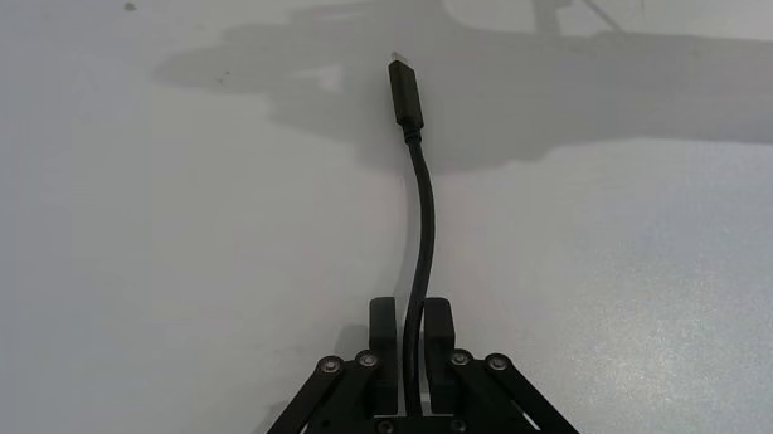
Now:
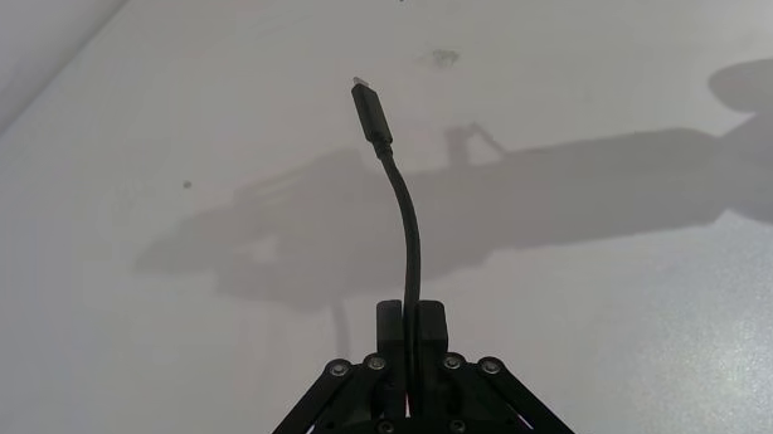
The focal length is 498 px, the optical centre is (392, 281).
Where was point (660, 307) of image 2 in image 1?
[703, 246]
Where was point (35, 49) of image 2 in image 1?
out of view
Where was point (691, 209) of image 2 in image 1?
[750, 146]
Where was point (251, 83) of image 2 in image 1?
out of view
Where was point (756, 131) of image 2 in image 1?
out of view
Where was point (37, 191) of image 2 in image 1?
out of view
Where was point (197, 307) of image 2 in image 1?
[139, 153]
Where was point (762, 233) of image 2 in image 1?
out of view
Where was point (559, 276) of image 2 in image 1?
[594, 192]
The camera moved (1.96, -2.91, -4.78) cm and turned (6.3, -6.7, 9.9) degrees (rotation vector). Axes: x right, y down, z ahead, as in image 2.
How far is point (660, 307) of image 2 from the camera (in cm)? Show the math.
Match in image 1: (703, 246)
Lens distortion: small
With the camera's turn undone = (703, 246) rotated by (-6.3, 6.7, -9.9) degrees = (780, 238)
Parallax in x = 780 - 660 = 120 px
Pixels from centre = 780 - 392 = 388 px
Depth = (focal length * move right - pixels from centre * move ahead) / parallax = (498 * 1.96 - 388 * (-4.78)) / 120 = (976.08 - (-1854.64)) / 120 = 2830.72 / 120 = 23.6 cm
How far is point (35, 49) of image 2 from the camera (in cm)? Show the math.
Match in image 1: out of view, so can't triangulate
Estimated depth ≈ 45.3 cm
